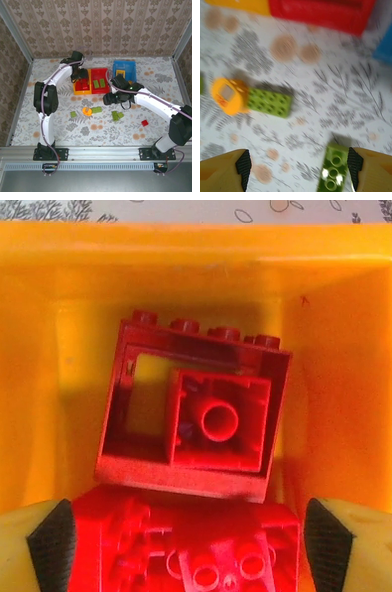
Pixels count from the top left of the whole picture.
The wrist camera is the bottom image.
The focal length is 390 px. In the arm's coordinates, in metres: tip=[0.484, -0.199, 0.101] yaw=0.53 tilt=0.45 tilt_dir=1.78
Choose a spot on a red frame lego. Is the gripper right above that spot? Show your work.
Red frame lego: pixel (181, 478)
Going straight down, the gripper lands at: (169, 469)
Error right in the image: about 0.004 m
Error up in the image: about -0.003 m
Image right, in the arm's axes = (cos(yaw), sin(yaw)) = (cos(0.53), sin(0.53)) = (0.863, 0.506)
Image up, in the arm's axes = (-sin(yaw), cos(yaw)) = (-0.506, 0.863)
Move = error right * image right + error up * image up = 0.004 * (0.863, 0.506) + (-0.003) * (-0.506, 0.863) = (0.005, -0.001) m
New position = tip + move = (0.484, -0.199) + (0.005, -0.001) = (0.489, -0.200) m
Length of the move = sqrt(0.005^2 + (-0.001)^2) = 0.005 m
Lined up (within 0.02 m)? 0.005 < 0.02, so yes
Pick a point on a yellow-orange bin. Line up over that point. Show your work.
Yellow-orange bin: pixel (159, 236)
Going straight down, the gripper lands at: (169, 469)
Error right in the image: about -0.007 m
Error up in the image: about 0.068 m
Image right, in the arm's axes = (cos(yaw), sin(yaw)) = (cos(0.53), sin(0.53)) = (0.863, 0.506)
Image up, in the arm's axes = (-sin(yaw), cos(yaw)) = (-0.506, 0.863)
Move = error right * image right + error up * image up = -0.007 * (0.863, 0.506) + 0.068 * (-0.506, 0.863) = (-0.040, 0.055) m
New position = tip + move = (0.484, -0.199) + (-0.040, 0.055) = (0.444, -0.144) m
Length of the move = sqrt((-0.040)^2 + 0.055^2) = 0.068 m
Lined up to begin with (within 0.02 m)? 0.068 >= 0.02, so no
